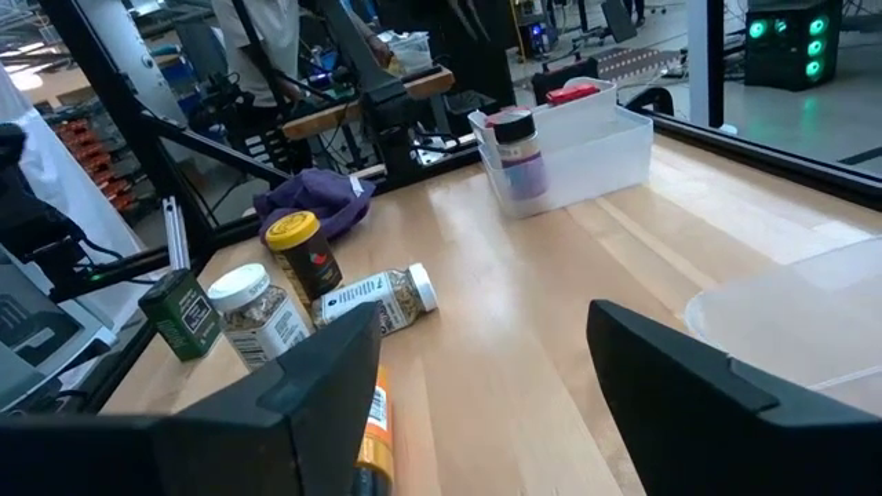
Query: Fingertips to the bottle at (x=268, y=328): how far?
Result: Measured at the fingertips, my distance to the bottle at (x=268, y=328) is 28 cm.
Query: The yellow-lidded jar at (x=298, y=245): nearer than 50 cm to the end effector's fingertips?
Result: Yes
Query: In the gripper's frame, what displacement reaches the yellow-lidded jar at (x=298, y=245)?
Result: The fingertips will meet the yellow-lidded jar at (x=298, y=245) after a gripper-frame move of 14 cm left, 9 cm down and 28 cm forward.
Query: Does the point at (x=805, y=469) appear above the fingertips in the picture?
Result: No.
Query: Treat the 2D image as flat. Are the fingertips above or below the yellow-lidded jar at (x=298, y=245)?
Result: The fingertips appear below the yellow-lidded jar at (x=298, y=245) in the 2D image.
